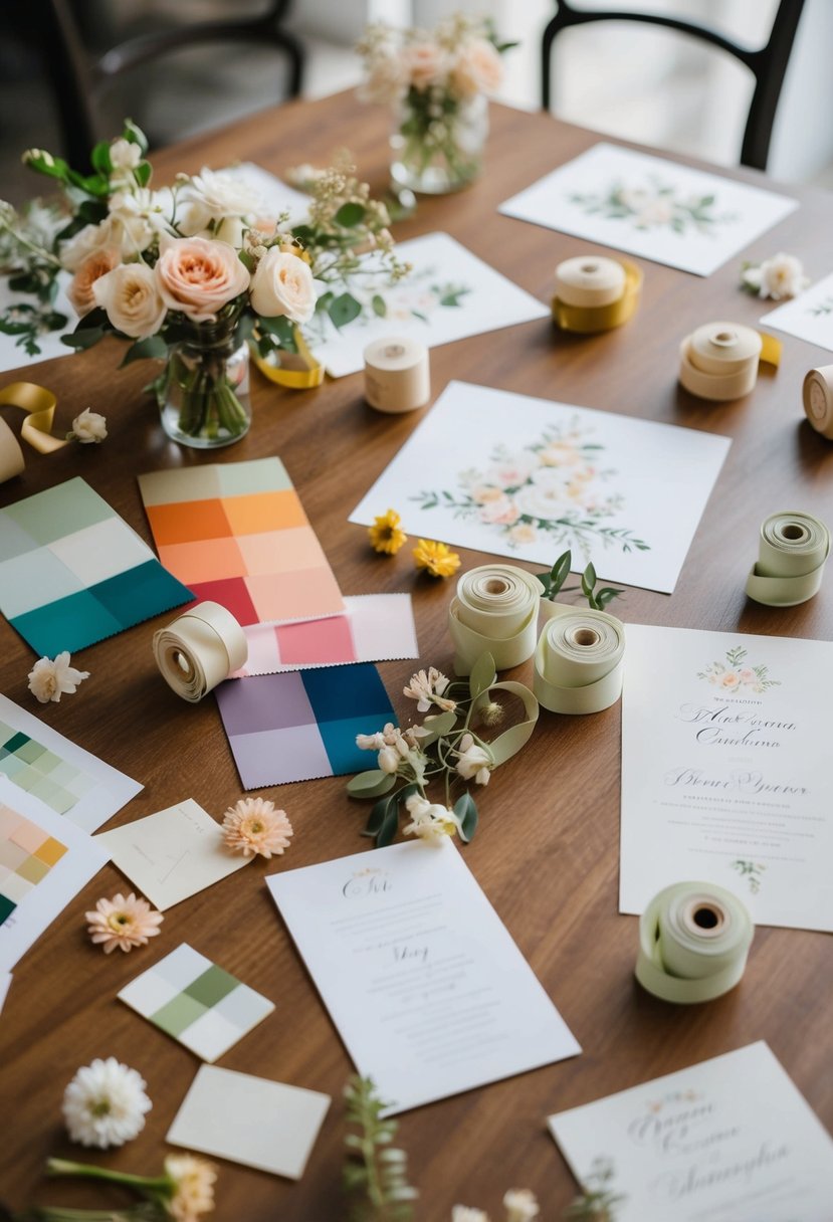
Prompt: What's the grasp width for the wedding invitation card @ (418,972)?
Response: Somewhere near 0.12 m.

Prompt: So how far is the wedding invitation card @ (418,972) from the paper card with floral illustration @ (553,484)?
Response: About 0.47 m apart.

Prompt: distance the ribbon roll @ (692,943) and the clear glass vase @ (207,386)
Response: roughly 0.63 m

